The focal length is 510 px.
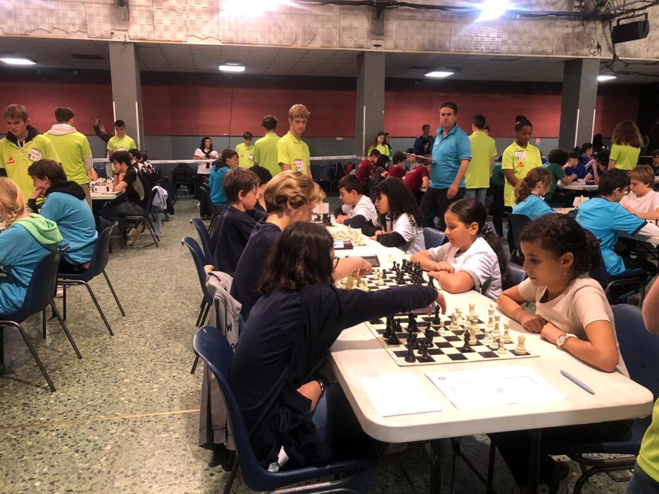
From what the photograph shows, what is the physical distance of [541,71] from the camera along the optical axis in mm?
12039

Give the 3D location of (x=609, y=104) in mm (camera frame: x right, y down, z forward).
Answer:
(8301, -4222, 15023)

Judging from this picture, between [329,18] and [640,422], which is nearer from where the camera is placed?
[640,422]

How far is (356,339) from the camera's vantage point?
70.6 inches

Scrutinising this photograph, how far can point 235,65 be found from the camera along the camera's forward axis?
11.6 m

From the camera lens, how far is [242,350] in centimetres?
155

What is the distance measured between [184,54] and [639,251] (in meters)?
8.77

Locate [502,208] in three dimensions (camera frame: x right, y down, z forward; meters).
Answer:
(2.64, -0.59, 7.74)

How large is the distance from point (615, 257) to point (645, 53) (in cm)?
767

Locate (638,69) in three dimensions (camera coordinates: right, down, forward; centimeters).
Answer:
(711, -410, 1169)

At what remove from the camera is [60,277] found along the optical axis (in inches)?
144

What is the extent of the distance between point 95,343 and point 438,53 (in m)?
7.66

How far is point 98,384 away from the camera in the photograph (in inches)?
117

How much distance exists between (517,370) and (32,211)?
182 inches

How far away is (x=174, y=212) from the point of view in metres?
9.88

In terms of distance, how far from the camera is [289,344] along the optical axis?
60.6 inches

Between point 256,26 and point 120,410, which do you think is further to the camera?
point 256,26

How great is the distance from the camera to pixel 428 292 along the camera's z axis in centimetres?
185

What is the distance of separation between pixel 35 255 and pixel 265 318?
213 centimetres

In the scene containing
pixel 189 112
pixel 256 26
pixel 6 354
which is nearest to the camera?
pixel 6 354

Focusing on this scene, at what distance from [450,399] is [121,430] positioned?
6.08 ft

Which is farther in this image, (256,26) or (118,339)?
(256,26)

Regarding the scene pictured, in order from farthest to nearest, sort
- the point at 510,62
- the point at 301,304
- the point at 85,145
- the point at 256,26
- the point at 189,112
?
the point at 189,112 → the point at 510,62 → the point at 256,26 → the point at 85,145 → the point at 301,304
